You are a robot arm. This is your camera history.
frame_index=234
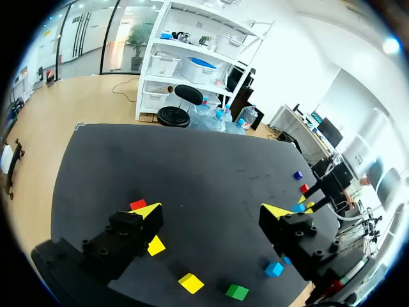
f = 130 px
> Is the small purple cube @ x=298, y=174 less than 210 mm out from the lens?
No
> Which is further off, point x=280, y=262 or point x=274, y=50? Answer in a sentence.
I'd go with point x=274, y=50.
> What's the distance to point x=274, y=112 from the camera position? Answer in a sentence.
That's 2533 mm.
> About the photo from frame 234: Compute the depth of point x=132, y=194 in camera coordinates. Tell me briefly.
243 mm or so.
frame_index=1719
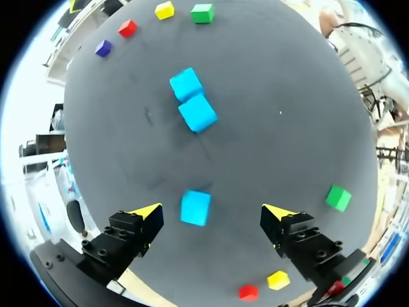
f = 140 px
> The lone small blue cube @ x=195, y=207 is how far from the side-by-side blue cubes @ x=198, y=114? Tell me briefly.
104 mm
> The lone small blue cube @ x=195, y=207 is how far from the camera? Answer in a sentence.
The lone small blue cube @ x=195, y=207 sits about 148 mm away.
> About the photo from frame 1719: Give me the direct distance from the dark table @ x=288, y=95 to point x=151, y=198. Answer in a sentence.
They're about 249 mm apart.
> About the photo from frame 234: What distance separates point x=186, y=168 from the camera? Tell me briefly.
About 349 mm from the camera.
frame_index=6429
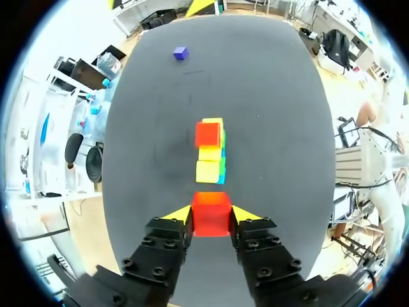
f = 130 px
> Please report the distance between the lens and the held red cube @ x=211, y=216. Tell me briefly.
About 98 mm.
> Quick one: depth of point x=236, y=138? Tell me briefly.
Roughly 280 mm.
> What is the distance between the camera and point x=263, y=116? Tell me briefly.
Estimated at 275 mm.
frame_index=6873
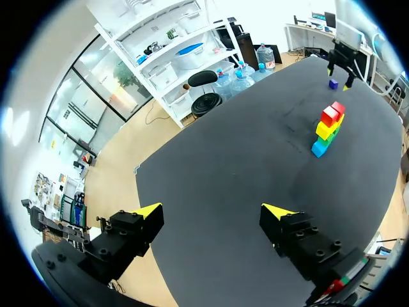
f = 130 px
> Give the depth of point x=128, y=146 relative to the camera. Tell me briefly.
Roughly 2141 mm from the viewpoint.
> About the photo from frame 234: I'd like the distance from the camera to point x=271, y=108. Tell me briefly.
Approximately 2469 mm.
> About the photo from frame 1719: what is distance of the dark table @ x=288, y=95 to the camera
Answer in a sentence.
It's about 145 mm away.
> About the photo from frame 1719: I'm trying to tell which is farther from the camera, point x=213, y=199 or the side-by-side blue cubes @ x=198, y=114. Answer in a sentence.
That's point x=213, y=199.
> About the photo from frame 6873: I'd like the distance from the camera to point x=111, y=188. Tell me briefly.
Estimated at 1796 mm.
